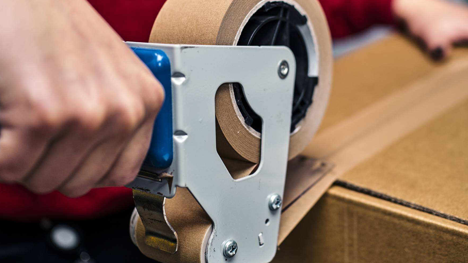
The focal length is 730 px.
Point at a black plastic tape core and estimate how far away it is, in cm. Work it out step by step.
Pixel: (278, 34)
Edge pixels: (277, 1), (291, 131)
Apparent span = sqrt((291 - 277)**2 + (131 - 1)**2) = 131 px
Real span ~ 8.1 cm
Depth = focal length * real span / apparent span = 730 * 8.1 / 131 = 45.1 cm
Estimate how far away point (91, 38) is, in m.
0.34
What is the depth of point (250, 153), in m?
0.44
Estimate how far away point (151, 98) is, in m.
0.35
